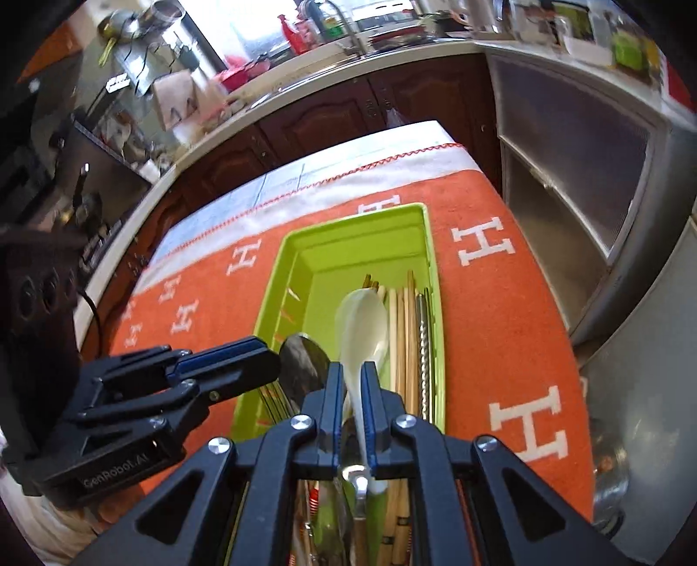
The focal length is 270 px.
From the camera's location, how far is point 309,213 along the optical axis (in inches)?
12.15

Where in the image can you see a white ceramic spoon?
(361, 322)

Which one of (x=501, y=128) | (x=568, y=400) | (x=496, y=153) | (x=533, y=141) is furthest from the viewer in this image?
(x=496, y=153)

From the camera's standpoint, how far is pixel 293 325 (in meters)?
0.204

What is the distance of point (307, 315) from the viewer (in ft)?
0.720

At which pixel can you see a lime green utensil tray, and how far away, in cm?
[348, 222], 20.0 cm

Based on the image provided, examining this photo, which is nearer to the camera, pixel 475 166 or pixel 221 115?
pixel 475 166

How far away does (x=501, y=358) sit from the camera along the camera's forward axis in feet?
0.472

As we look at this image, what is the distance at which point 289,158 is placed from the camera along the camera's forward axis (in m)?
0.775

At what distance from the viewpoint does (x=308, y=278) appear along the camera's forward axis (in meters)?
0.232

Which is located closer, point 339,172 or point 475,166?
point 475,166

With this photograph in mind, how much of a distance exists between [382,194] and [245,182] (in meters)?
0.748

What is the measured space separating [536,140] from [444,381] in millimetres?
691

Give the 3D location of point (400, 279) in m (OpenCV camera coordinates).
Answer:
(0.040, -0.016, 0.204)

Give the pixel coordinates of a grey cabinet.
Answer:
[566,174]

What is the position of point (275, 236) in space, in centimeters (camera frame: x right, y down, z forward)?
(-8.9, -7.8, 30.9)

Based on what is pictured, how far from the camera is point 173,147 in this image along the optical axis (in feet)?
2.649

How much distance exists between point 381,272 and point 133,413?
0.192 meters

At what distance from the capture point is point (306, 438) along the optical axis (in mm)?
73

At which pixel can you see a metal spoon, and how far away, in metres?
(303, 361), 0.155 metres
